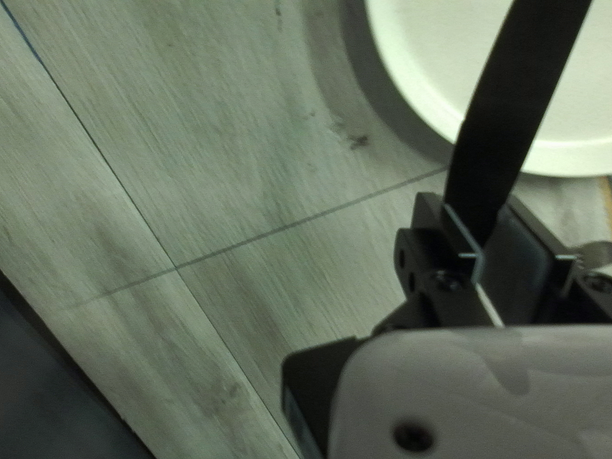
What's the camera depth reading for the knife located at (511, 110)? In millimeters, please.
Around 133 mm.
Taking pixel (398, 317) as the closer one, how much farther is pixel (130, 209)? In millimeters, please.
Around 242 mm.
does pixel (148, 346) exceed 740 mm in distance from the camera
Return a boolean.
False
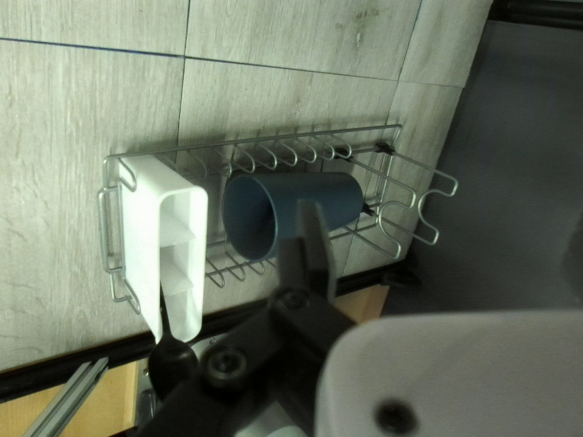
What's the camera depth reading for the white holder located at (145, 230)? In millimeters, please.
Around 337 mm.
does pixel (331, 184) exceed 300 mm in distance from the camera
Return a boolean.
True
